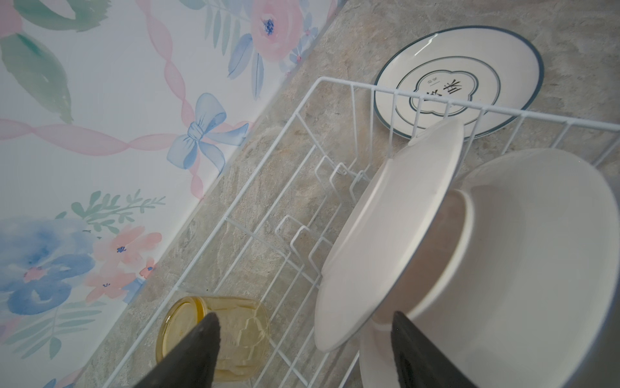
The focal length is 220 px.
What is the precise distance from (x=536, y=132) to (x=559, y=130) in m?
0.019

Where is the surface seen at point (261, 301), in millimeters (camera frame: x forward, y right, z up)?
(309, -62, -135)

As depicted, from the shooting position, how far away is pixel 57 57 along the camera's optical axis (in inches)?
10.44

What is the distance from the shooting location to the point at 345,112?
0.386 m

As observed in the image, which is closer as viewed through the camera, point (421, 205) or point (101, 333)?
point (421, 205)

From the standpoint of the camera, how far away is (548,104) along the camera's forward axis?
0.267 meters

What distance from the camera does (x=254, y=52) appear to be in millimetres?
444

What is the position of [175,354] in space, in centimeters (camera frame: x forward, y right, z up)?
(7.0, -4.2, -4.7)

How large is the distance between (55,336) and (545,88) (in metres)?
0.808

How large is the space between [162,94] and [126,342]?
402mm

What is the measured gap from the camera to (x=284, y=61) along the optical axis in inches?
19.84

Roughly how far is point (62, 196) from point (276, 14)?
1.566ft

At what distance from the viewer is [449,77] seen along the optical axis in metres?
0.326

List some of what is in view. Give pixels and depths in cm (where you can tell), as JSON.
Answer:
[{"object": "rearmost plate", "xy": [386, 234]}, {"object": "yellow tumbler", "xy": [244, 322], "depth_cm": 23.6}]

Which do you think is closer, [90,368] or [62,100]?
[62,100]

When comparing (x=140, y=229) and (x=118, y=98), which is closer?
(x=118, y=98)

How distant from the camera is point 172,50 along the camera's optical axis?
346 mm

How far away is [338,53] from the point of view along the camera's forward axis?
456 millimetres
